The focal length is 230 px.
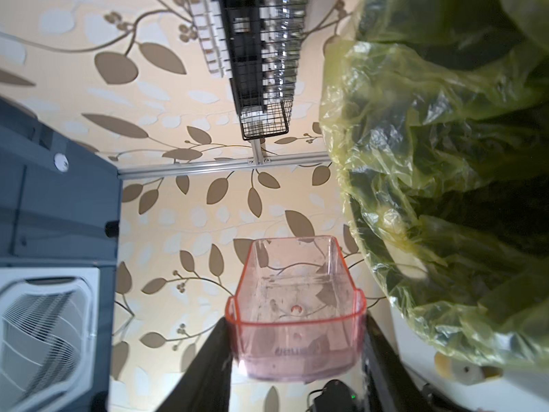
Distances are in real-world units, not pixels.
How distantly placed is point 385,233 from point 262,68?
0.839 ft

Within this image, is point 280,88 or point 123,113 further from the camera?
point 123,113

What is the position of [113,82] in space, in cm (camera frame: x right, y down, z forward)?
(-37.6, -27.2, 58.2)

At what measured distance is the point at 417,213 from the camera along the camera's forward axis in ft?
0.712

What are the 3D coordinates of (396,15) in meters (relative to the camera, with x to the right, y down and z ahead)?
(0.080, -0.116, 0.141)

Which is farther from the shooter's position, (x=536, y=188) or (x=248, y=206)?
(x=248, y=206)

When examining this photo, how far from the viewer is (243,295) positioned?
118mm

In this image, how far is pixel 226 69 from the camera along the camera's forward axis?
1.025 feet

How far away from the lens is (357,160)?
19.8 centimetres

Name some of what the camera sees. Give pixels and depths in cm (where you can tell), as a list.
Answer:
- bag [478,178]: 18.9 cm
- tray [296,314]

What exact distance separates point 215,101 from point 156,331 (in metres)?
0.764

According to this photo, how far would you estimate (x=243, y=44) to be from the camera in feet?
0.920

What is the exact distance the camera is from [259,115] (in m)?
0.403

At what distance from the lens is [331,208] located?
919mm

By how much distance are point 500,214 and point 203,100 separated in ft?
2.106

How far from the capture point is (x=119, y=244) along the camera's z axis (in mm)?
978

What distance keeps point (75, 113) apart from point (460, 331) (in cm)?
92.0

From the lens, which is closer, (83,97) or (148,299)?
(83,97)
